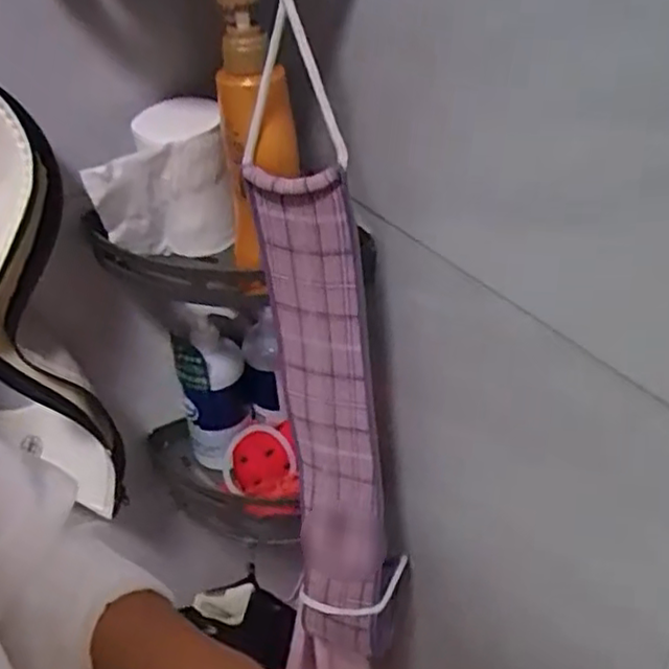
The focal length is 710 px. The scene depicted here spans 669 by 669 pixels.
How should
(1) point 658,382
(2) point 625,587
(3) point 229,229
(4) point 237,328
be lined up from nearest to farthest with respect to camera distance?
(1) point 658,382 < (2) point 625,587 < (3) point 229,229 < (4) point 237,328

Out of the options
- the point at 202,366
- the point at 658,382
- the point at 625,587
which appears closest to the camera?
the point at 658,382

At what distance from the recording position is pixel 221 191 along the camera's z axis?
24.03 inches

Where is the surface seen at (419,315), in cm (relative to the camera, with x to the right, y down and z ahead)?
(7.1, -1.6, 59.6)

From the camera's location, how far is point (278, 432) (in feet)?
2.527

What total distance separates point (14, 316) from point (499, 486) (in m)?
0.424

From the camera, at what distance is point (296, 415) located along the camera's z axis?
64.3 cm

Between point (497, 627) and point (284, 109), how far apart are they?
480 millimetres

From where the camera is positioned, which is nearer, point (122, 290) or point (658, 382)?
point (658, 382)

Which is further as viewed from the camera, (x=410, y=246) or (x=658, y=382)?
(x=410, y=246)

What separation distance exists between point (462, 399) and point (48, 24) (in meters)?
0.453

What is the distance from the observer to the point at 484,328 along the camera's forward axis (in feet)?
1.698

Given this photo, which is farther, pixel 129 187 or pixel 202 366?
pixel 202 366

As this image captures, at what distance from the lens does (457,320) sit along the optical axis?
549 millimetres

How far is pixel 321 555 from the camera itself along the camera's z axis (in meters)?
0.709

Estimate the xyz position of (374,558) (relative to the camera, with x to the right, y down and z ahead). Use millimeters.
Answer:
(39, 218, 692)

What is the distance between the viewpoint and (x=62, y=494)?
37.7cm

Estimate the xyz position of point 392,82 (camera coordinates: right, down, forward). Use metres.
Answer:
(0.049, -0.214, 0.605)

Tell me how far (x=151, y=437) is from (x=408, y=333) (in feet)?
1.242

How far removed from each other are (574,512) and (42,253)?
1.527ft

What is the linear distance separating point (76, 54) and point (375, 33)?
9.89 inches

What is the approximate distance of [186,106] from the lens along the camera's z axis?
598 millimetres

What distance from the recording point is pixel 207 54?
57.4 cm
